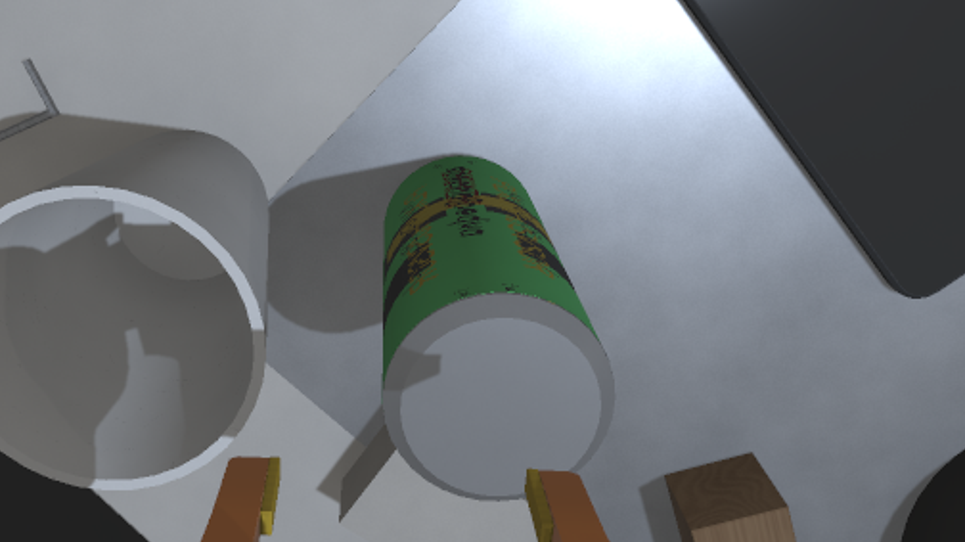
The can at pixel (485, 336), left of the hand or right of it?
The can at pixel (485, 336)? right.
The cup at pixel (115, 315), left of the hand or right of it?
The cup at pixel (115, 315)? left.
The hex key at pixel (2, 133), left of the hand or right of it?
The hex key at pixel (2, 133)? left.
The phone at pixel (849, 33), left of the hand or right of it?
The phone at pixel (849, 33)? right.
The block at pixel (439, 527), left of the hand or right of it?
The block at pixel (439, 527)? right.
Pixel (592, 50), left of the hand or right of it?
Pixel (592, 50)? right.
